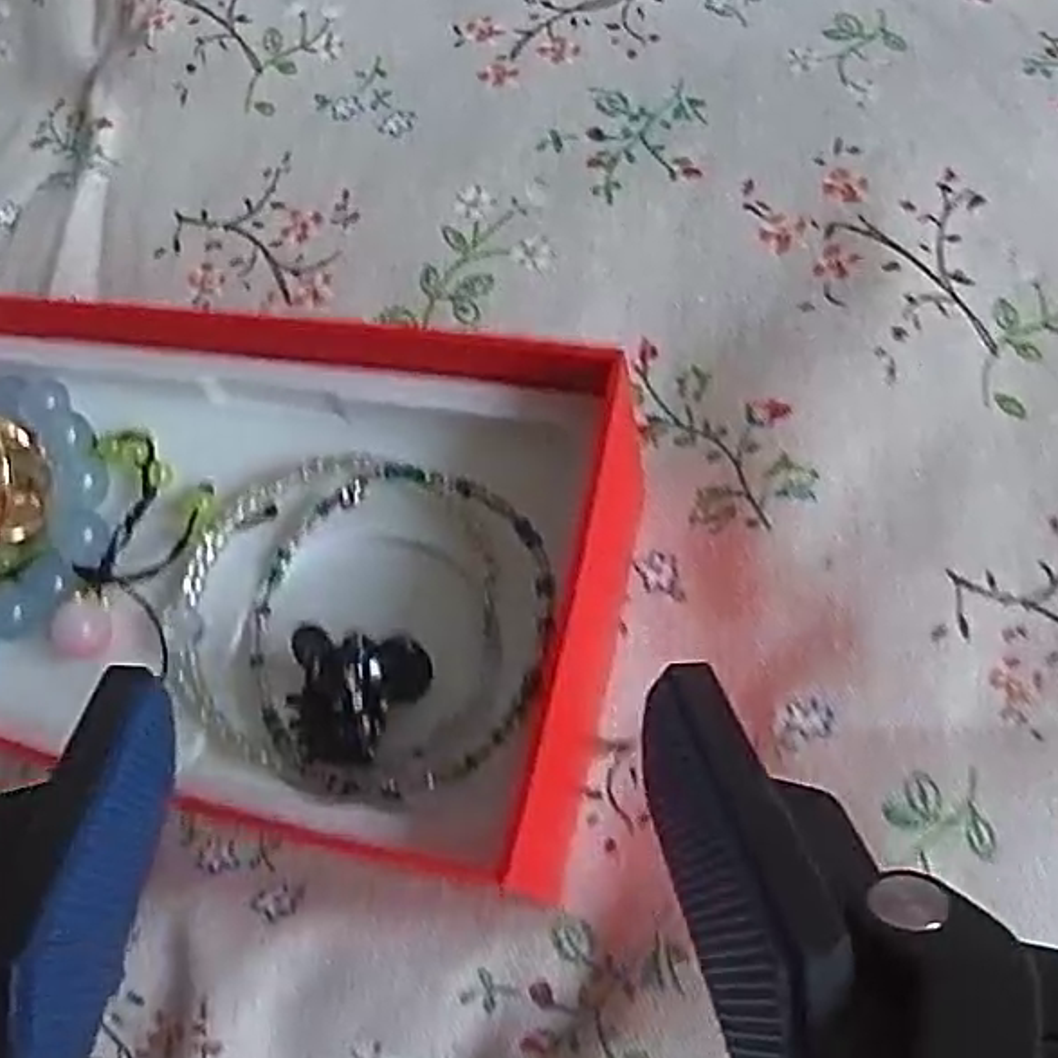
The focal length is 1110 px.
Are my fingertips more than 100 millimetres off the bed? No
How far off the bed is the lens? 213 millimetres
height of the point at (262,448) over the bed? 30 millimetres
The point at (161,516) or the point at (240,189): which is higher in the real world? The point at (161,516)
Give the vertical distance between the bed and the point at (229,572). 29 millimetres
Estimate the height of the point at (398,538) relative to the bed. 29 millimetres
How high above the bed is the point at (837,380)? 0 millimetres
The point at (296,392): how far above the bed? 35 millimetres
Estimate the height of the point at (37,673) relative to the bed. 35 millimetres
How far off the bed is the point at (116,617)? 33 millimetres
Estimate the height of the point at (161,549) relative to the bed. 32 millimetres
